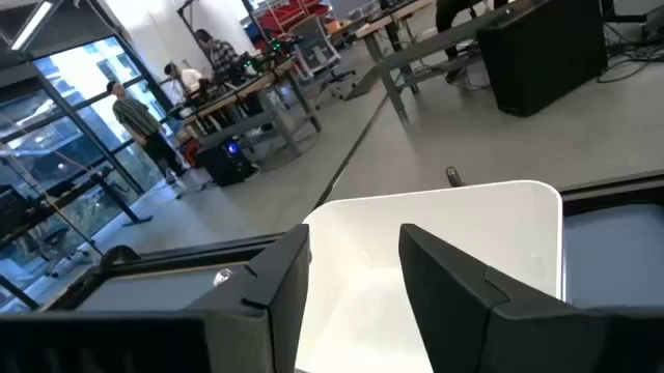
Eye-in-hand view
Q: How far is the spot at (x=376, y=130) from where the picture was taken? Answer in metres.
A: 2.70 m
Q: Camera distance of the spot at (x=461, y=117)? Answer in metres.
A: 2.26 m
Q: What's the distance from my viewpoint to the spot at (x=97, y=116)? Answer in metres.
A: 3.50 m
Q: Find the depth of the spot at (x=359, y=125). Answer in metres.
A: 2.70 m
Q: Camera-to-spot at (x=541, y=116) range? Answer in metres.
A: 1.85 m
